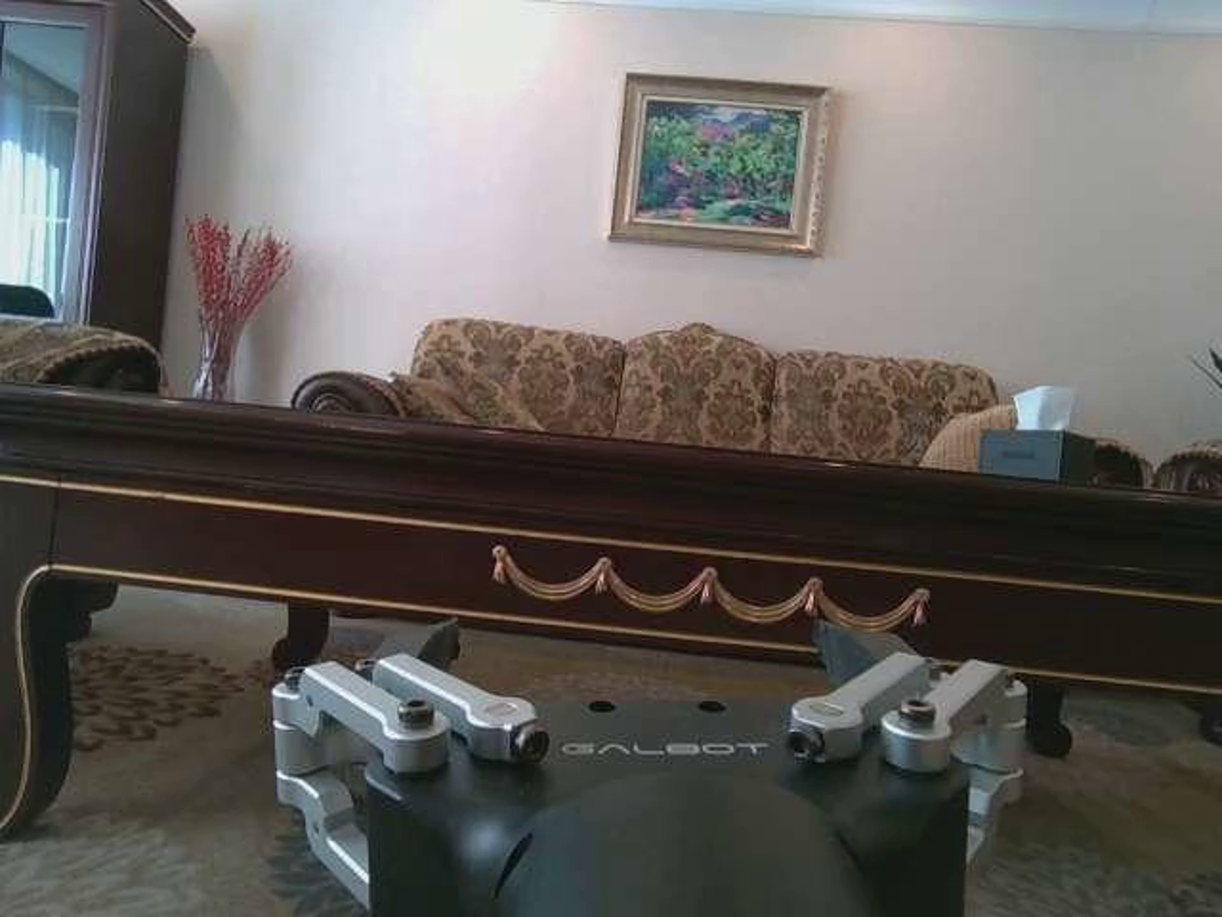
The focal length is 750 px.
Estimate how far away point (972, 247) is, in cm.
277.7
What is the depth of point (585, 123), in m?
2.883
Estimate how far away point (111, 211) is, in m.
2.647
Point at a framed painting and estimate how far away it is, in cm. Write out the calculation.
Pixel: (718, 163)
Edge pixels: (620, 155), (825, 172)
Apparent span = sqrt((825 - 620)**2 + (172 - 155)**2) = 206 px
Real span ~ 78.1 cm
Distance = focal length * real span / apparent span = 750 * 78.1 / 206 = 284.3 cm
